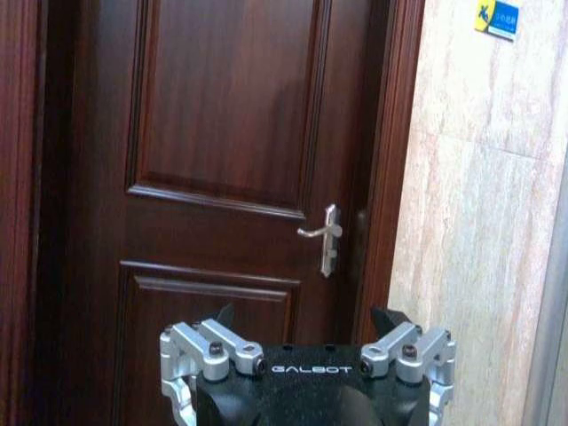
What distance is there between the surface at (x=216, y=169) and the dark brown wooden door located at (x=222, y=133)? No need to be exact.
roughly 7 centimetres
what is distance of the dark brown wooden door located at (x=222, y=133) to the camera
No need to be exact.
roughly 76 centimetres
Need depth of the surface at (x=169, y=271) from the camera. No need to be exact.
roughly 76 centimetres
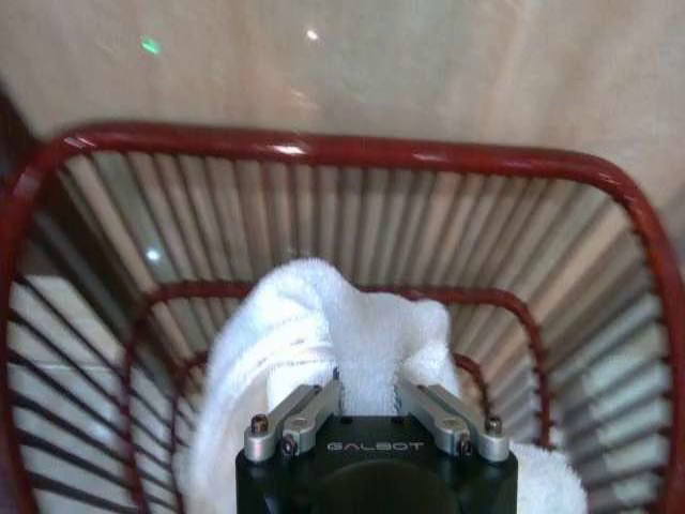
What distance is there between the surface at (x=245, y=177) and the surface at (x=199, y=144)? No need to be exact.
roughly 5 centimetres
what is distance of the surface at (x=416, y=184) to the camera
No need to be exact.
roughly 29 centimetres
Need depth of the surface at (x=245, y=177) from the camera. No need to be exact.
roughly 29 centimetres
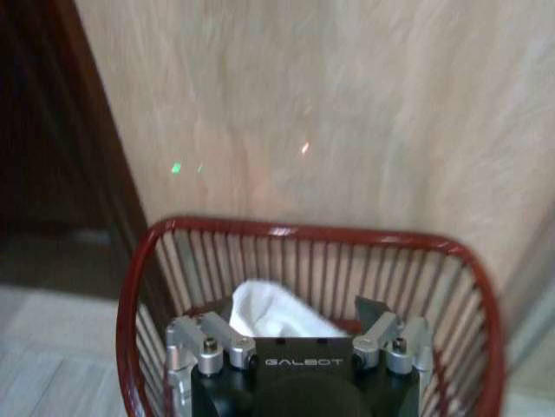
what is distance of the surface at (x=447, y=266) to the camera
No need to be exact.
roughly 35 centimetres
